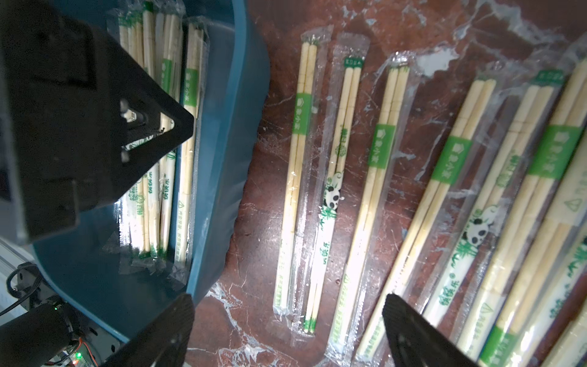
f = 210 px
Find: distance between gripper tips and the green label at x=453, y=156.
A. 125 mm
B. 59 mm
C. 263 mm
A
